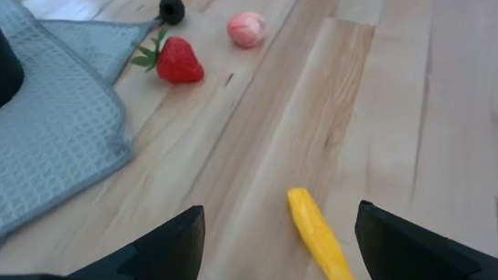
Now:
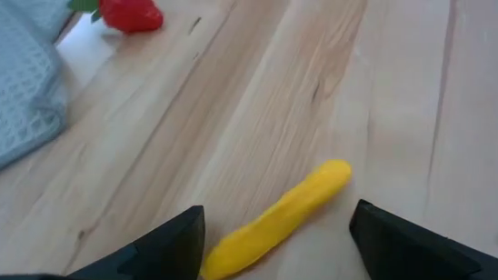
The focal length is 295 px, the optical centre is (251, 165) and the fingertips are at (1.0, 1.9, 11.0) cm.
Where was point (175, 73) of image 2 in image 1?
[216, 118]
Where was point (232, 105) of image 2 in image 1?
[263, 146]
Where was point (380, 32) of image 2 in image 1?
[373, 95]
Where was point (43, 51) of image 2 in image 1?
[106, 95]
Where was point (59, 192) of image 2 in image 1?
[131, 210]
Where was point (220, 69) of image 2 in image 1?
[252, 117]
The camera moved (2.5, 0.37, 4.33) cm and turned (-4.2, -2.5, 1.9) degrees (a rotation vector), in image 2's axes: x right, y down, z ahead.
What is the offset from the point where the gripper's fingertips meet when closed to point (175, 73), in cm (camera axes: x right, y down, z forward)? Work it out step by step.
Match in image 1: (216, 118)
Lens distortion: small
With the camera's turn undone = (216, 118) rotated by (4.2, 2.5, -1.9) degrees = (227, 97)
Parallax in x = 227 − 175 = 52 px
Pixels from centre = 227 − 251 = -24 px
Depth = (focal length × move right − pixels from centre × move ahead) ÷ parallax = (295 × 2.5 − (-24) × 4.33) ÷ 52 = (737.5 − (-103.92)) ÷ 52 = 841.42 ÷ 52 = 16.2 cm
Right of the camera = (x − centre x) × depth ÷ focal length = (175 − 251) × 16.2 ÷ 295 = -4.2 cm
Down from the camera = (y − centre y) × depth ÷ focal length = (73 − 165) × 16.2 ÷ 295 = -5.1 cm
From the fingertips = (right, down, depth) − fingertips = (-4.2, -5.1, 16.2) − (1.0, 1.9, 11.0) = (-5.2, -7.0, 5.2) cm
If I closed now, would that point be between the fingertips? no
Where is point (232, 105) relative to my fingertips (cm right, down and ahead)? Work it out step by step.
Match in image 1: (263, 146)
Lens distortion: small
With the camera's turn undone = (263, 146) rotated by (4.2, 2.5, -1.9) degrees = (275, 123)
Parallax in x = 275 − 232 = 43 px
Pixels from centre = 275 − 251 = 24 px
Depth = (focal length × move right − pixels from centre × move ahead) ÷ parallax = (295 × 2.5 − 24 × 4.33) ÷ 43 = (737.5 − 103.92) ÷ 43 = 633.58 ÷ 43 = 14.7 cm
Right of the camera = (x − centre x) × depth ÷ focal length = (232 − 251) × 14.7 ÷ 295 = -0.9 cm
Down from the camera = (y − centre y) × depth ÷ focal length = (105 − 165) × 14.7 ÷ 295 = -3.0 cm
From the fingertips = (right, down, depth) − fingertips = (-0.9, -3.0, 14.7) − (1.0, 1.9, 11.0) = (-1.9, -4.9, 3.7) cm
If I closed now, would that point be between the fingertips? no
